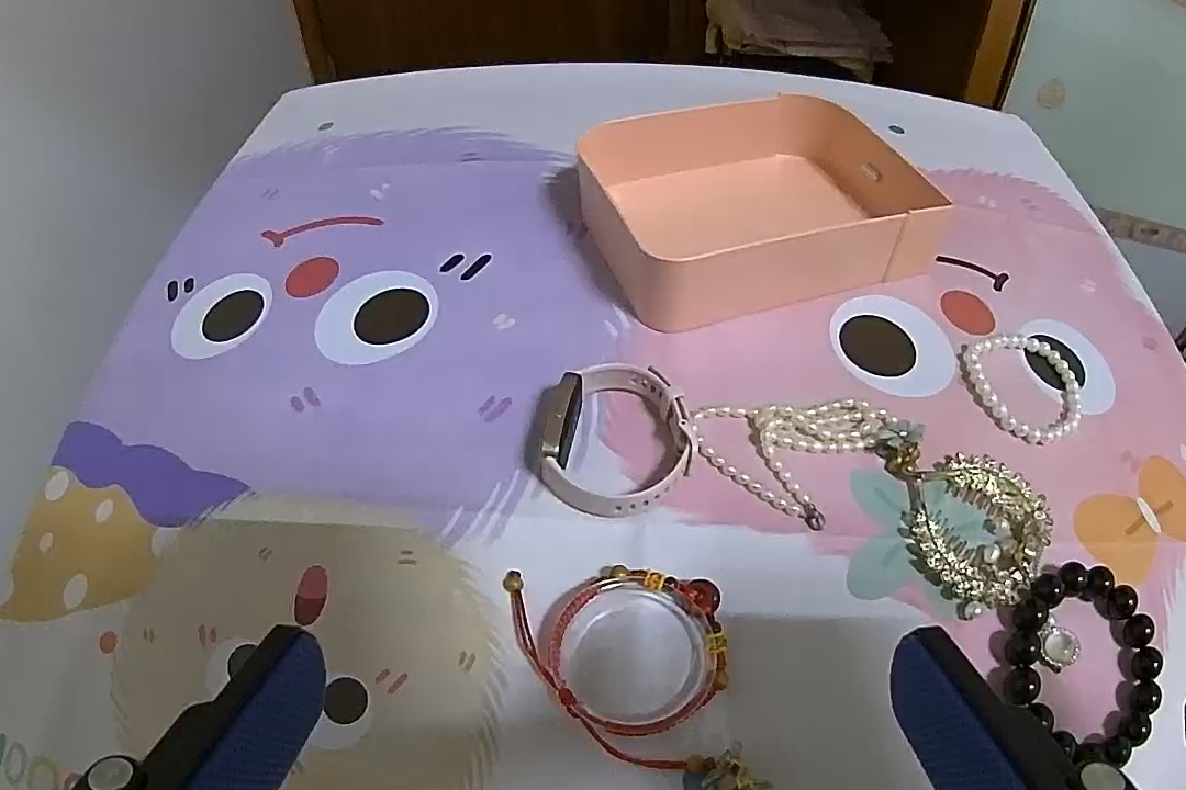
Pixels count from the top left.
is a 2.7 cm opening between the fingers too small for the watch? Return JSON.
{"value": true}
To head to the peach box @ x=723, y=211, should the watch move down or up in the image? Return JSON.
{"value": "up"}
